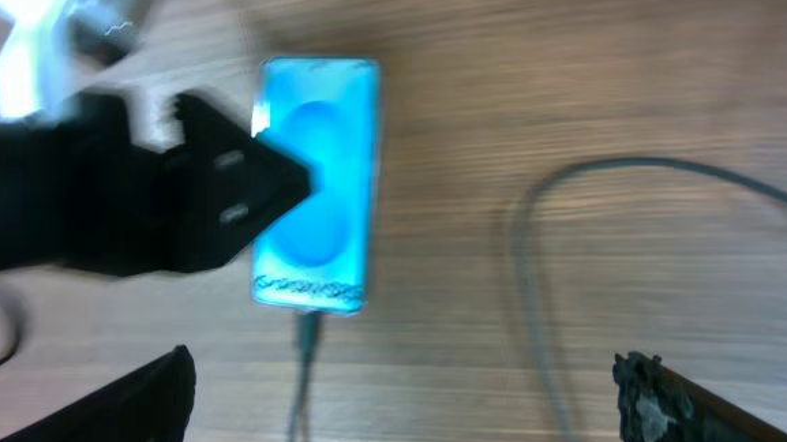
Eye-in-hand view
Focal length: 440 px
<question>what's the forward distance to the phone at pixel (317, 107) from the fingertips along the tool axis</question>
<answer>About 183 mm along the axis.</answer>
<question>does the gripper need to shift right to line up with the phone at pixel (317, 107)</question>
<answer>no</answer>
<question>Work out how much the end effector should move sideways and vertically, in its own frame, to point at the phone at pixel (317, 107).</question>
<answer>Move the gripper 53 mm to the left and 21 mm up.</answer>
